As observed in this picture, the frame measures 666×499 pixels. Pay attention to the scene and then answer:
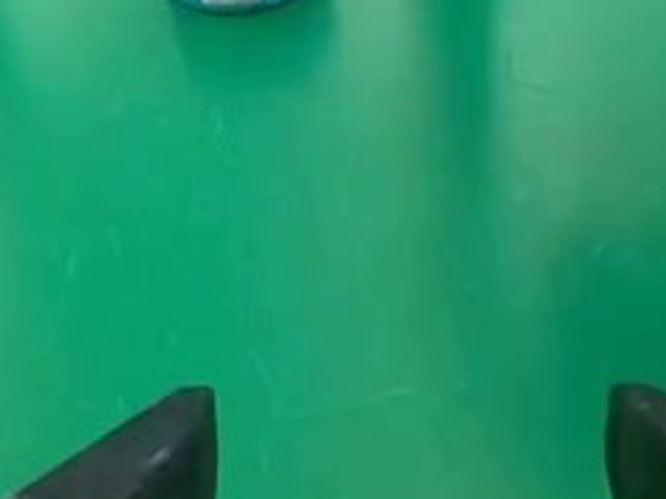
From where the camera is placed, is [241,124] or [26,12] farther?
[26,12]

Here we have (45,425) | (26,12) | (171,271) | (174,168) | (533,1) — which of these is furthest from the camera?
(26,12)

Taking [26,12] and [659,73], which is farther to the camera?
[26,12]

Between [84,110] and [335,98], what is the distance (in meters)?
0.110

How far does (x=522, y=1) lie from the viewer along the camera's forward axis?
1.341 ft

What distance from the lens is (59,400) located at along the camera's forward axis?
11.95 inches

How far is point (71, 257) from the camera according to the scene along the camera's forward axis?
0.343 meters

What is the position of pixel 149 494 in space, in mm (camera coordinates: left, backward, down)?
(16, -76, 21)

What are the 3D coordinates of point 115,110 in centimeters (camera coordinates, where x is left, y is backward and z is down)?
(9.4, -39.3, -6.0)

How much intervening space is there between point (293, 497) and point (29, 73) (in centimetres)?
24.7

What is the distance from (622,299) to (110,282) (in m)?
0.181

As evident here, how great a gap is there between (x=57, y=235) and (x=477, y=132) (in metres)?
0.169

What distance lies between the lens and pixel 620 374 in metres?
0.288

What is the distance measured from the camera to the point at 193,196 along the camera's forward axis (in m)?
0.356

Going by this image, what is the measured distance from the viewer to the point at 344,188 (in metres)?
0.350

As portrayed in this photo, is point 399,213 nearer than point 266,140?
Yes

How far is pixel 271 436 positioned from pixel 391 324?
0.056 meters

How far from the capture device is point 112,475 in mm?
79

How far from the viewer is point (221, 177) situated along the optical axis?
361 millimetres

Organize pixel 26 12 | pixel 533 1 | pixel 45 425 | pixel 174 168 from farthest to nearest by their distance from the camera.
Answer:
1. pixel 26 12
2. pixel 533 1
3. pixel 174 168
4. pixel 45 425

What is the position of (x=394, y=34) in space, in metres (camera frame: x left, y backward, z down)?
(-0.027, -0.404, -0.095)

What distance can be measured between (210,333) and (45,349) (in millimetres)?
59

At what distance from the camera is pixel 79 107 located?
0.397 meters
